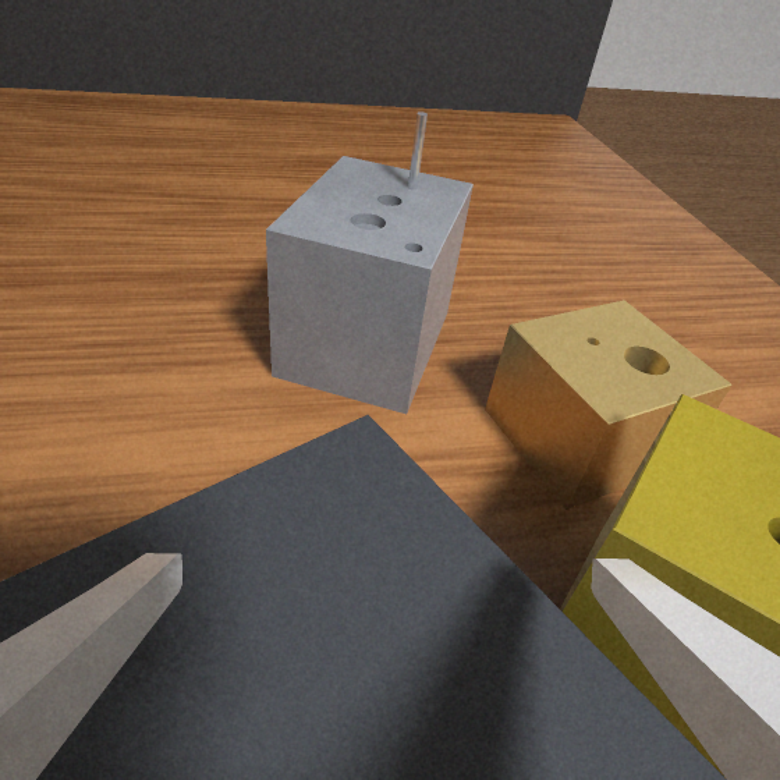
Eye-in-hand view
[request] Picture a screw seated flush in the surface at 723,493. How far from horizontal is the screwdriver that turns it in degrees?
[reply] 90°
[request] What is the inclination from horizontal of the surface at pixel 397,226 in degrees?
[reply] 0°
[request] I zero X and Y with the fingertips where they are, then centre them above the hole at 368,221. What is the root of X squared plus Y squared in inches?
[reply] 6.3in
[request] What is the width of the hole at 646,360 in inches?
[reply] 0.7in
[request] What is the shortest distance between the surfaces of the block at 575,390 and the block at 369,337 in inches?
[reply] 1.3in
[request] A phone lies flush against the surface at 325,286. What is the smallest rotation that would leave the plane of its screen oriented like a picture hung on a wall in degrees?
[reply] 0°
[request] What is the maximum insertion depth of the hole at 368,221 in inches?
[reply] 0.2in
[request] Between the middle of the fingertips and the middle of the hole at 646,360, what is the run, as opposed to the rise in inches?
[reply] 6.2in
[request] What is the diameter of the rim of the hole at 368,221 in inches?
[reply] 0.6in
